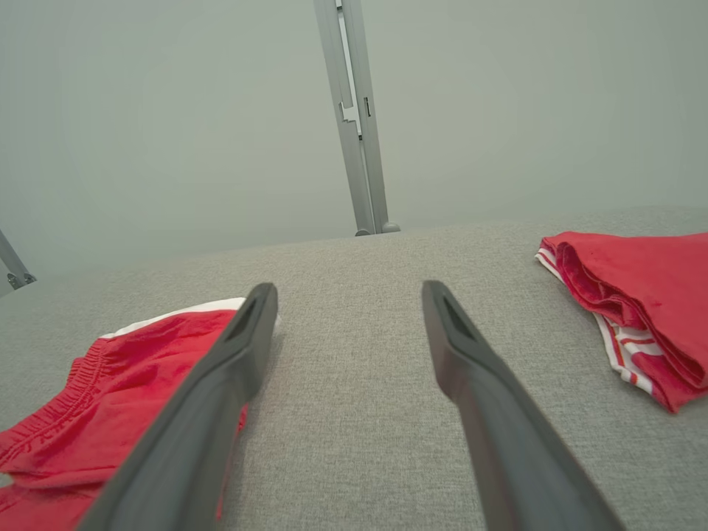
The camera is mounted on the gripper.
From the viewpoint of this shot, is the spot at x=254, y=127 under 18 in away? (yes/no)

No.

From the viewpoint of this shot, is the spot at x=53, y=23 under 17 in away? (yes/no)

No.

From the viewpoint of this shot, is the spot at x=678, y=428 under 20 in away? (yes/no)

Yes.

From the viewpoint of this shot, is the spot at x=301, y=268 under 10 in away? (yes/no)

No.

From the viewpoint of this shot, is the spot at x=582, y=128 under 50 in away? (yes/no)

Yes.

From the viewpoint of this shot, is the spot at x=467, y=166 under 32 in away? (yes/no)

Yes.

